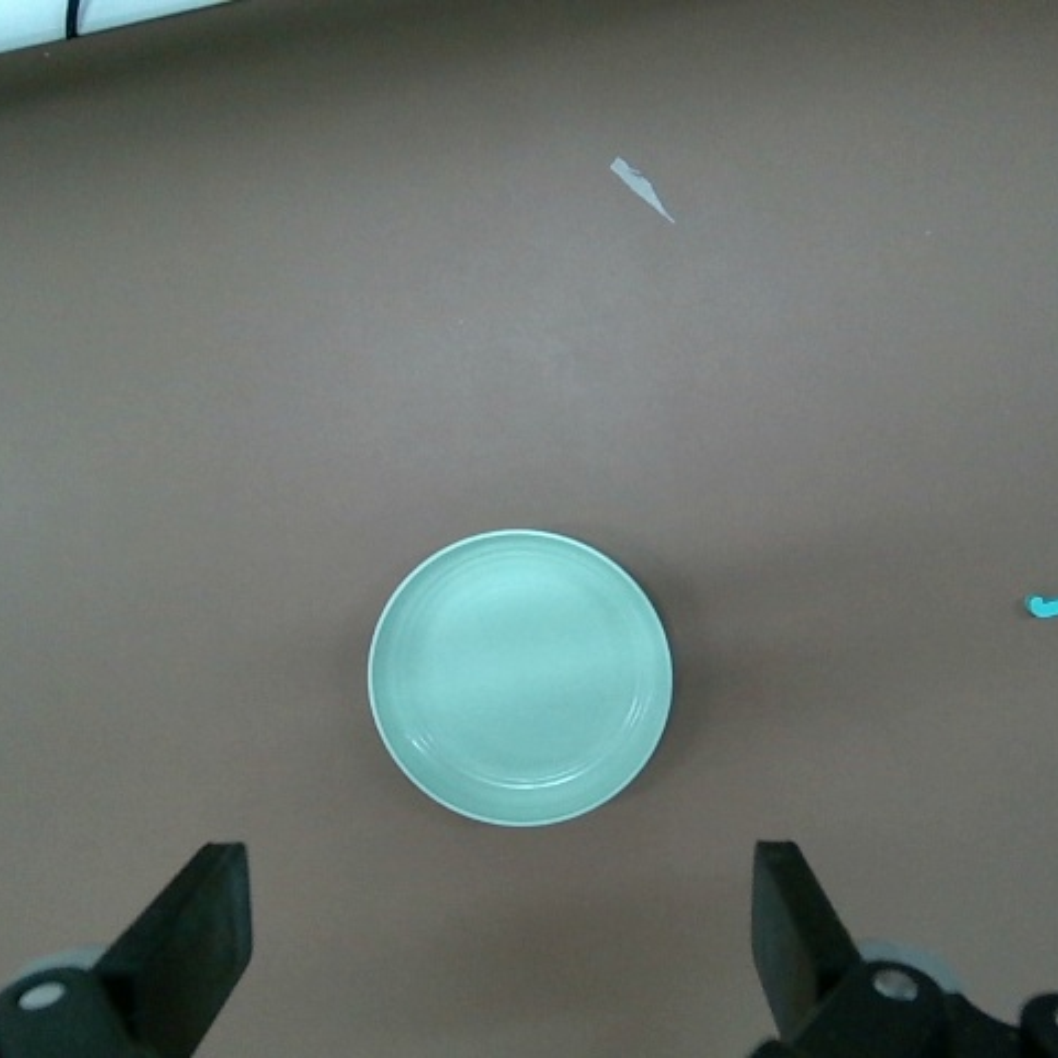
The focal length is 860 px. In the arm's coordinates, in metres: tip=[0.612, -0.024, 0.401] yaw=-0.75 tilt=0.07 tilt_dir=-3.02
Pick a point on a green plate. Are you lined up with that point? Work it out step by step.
Green plate: pixel (519, 651)
Going straight down, the gripper lands at: (568, 551)
Error right in the picture ~ -0.034 m
Error up in the picture ~ -0.069 m
Picture right, in the arm's axes = (cos(yaw), sin(yaw)) = (cos(-0.75), sin(-0.75)) = (0.732, -0.682)
Picture up, in the arm's axes = (-sin(yaw), cos(yaw)) = (0.682, 0.732)
Move = error right * picture right + error up * picture up = -0.034 * (0.732, -0.682) + (-0.069) * (0.682, 0.732) = (-0.072, -0.027) m
Goal = tip + move = (0.612, -0.024) + (-0.072, -0.027) = (0.540, -0.051) m
Length of the move = sqrt((-0.072)**2 + (-0.027)**2) = 0.077 m
Lined up (within 0.02 m)? 0.077 >= 0.02, so no
